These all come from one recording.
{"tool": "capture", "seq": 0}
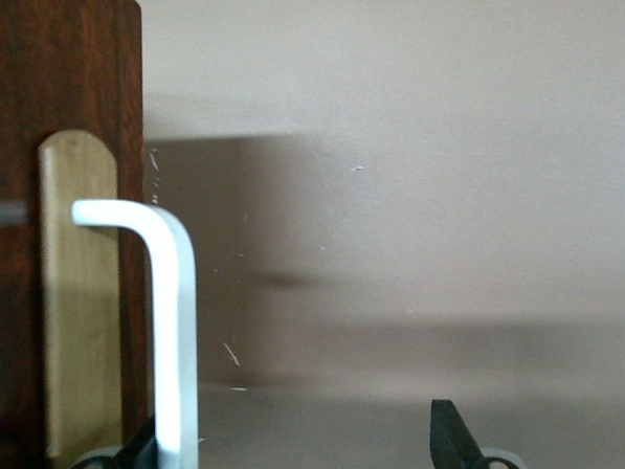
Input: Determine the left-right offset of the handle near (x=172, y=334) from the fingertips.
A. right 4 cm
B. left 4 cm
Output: B.
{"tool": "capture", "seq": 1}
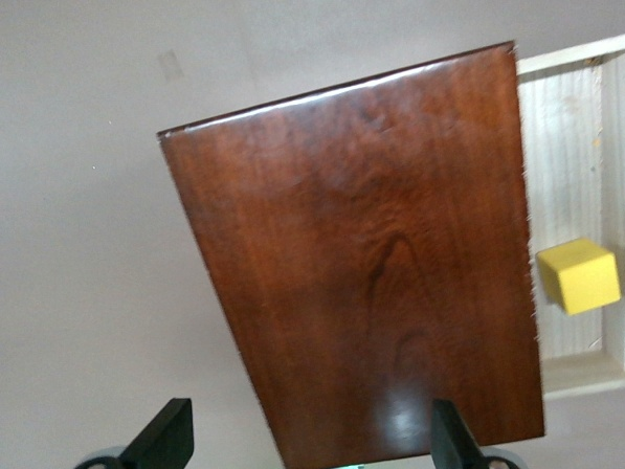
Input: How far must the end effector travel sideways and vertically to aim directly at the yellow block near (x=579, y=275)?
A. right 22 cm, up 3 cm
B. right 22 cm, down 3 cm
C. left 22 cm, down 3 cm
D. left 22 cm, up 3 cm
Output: A.
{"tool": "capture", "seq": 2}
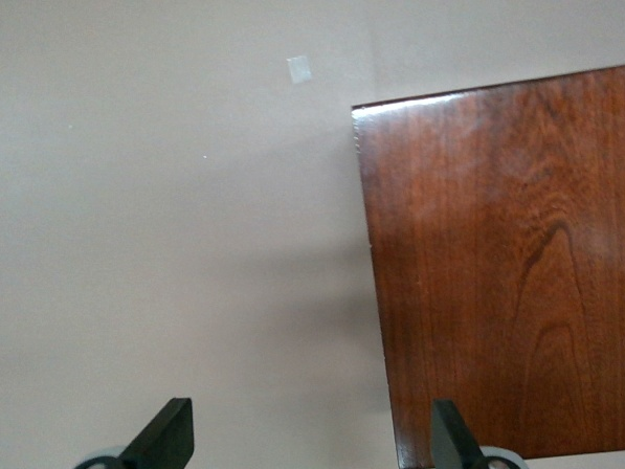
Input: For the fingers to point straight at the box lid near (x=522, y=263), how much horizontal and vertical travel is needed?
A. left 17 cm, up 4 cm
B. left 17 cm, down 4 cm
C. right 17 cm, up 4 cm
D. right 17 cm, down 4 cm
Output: C.
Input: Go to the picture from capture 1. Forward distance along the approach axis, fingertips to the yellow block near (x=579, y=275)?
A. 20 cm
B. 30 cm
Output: A.
